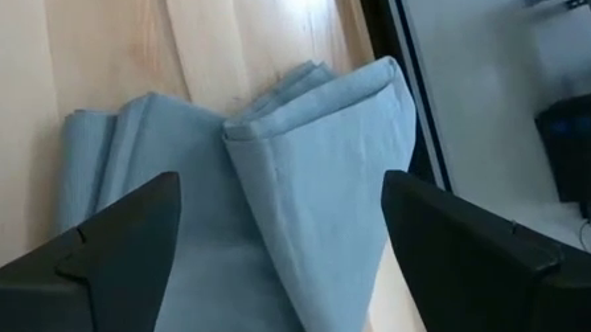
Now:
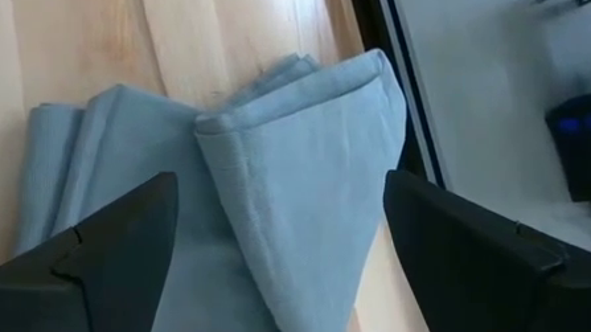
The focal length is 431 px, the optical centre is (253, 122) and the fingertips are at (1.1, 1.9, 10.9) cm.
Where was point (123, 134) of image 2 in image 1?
[155, 140]
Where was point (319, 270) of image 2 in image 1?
[340, 271]
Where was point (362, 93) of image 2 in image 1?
[377, 100]
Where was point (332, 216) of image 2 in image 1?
[351, 219]
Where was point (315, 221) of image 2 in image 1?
[336, 224]
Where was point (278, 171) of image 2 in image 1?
[302, 177]
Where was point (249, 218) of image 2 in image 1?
[276, 221]
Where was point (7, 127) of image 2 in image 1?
[43, 133]
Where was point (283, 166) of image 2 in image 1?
[307, 171]
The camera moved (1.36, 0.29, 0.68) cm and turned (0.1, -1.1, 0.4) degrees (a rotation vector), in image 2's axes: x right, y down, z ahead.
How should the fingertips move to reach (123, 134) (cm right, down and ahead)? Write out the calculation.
In image 1: (155, 140)
Lens distortion: small
Corrected for the turn = (155, 140) rotated by (-0.1, 1.1, -0.4) degrees = (164, 141)
Parallax in x = 164 − 123 = 41 px
Pixels from centre = 164 − 253 = -89 px
Depth = (focal length × move right − pixels from centre × move ahead) / parallax = (431 × 1.36 − (-89) × 0.68) / 41 = (586.16 − (-60.52)) / 41 = 646.68 / 41 = 15.8 cm
Right of the camera = (x − centre x) × depth / focal length = (123 − 253) × 15.8 / 431 = -4.8 cm
Down from the camera = (y − centre y) × depth / focal length = (134 − 122) × 15.8 / 431 = 0.4 cm
From the fingertips = (right, down, depth) − fingertips = (-4.8, 0.4, 15.8) − (1.1, 1.9, 10.9) = (-5.9, -1.5, 4.9) cm
Is that point where the fingertips would close? no
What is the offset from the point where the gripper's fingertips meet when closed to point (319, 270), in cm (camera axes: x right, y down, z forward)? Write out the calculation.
In image 1: (340, 271)
Lens distortion: small
Corrected for the turn = (340, 271) rotated by (-0.1, 1.1, -0.4) degrees = (350, 272)
Parallax in x = 350 − 319 = 31 px
Pixels from centre = 350 − 253 = 97 px
Depth = (focal length × move right − pixels from centre × move ahead) / parallax = (431 × 1.36 − 97 × 0.68) / 31 = (586.16 − 65.96) / 31 = 520.2 / 31 = 16.8 cm
Right of the camera = (x − centre x) × depth / focal length = (319 − 253) × 16.8 / 431 = 2.6 cm
Down from the camera = (y − centre y) × depth / focal length = (270 − 122) × 16.8 / 431 = 5.8 cm
From the fingertips = (right, down, depth) − fingertips = (2.6, 5.8, 16.8) − (1.1, 1.9, 10.9) = (1.5, 3.9, 5.9) cm
Is that point where the fingertips would close? no
